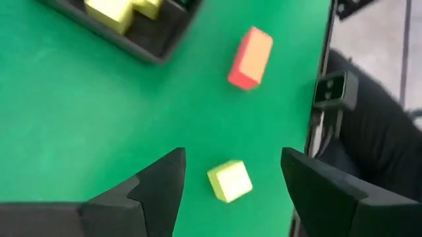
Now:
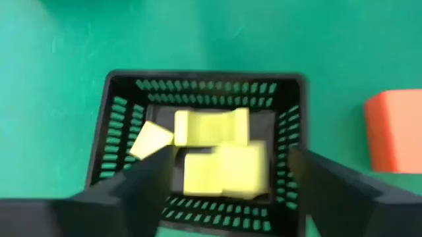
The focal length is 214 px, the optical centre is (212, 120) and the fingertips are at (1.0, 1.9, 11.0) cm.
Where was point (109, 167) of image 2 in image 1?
out of view
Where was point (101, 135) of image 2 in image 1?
out of view
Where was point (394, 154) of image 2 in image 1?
[240, 65]
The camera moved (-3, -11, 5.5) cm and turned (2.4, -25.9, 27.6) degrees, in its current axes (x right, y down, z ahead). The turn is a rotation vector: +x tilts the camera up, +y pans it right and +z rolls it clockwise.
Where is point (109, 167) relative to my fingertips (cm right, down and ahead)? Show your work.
Same point in image 1: out of view, so can't triangulate
Depth ≈ 17.4 cm
Right of the camera = (x - centre x) * depth / focal length = (109 - 212) * 17.4 / 214 = -8.4 cm
Down from the camera = (y - centre y) * depth / focal length = (167 - 120) * 17.4 / 214 = 3.8 cm
Offset = (right, down, depth) - fingertips = (-8.4, 3.8, 17.4) - (1.0, 1.9, 11.0) = (-9.4, 1.9, 6.4) cm
Between the fingers? no
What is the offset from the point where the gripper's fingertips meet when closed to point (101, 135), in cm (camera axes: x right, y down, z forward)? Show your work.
Same point in image 1: out of view, so can't triangulate
Depth ≈ 16.4 cm
Right of the camera = (x - centre x) * depth / focal length = (101 - 212) * 16.4 / 214 = -8.5 cm
Down from the camera = (y - centre y) * depth / focal length = (135 - 120) * 16.4 / 214 = 1.1 cm
Offset = (right, down, depth) - fingertips = (-8.5, 1.1, 16.4) - (1.0, 1.9, 11.0) = (-9.5, -0.8, 5.4) cm
Between the fingers? no
